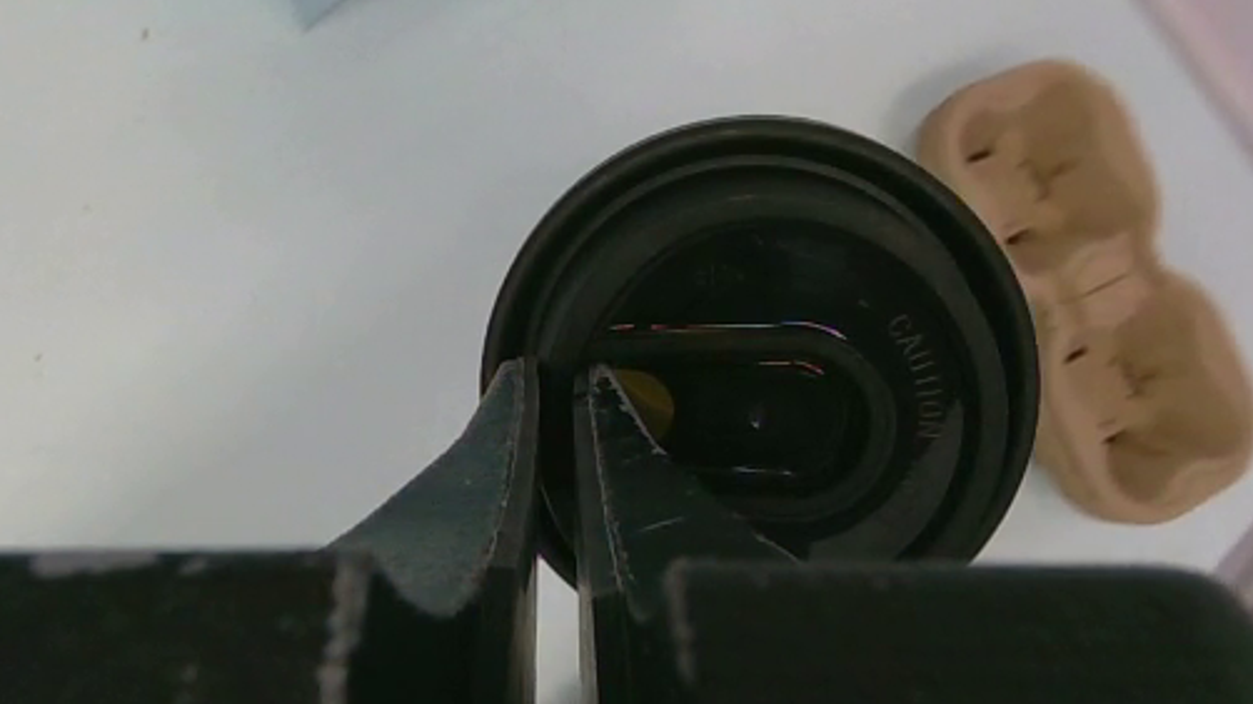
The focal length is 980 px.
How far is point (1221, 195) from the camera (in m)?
0.546
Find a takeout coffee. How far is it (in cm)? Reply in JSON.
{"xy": [807, 320], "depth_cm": 14.8}
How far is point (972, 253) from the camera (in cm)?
14.9
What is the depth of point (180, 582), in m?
0.034
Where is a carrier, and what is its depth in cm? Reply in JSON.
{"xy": [1094, 278], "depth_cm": 43.9}
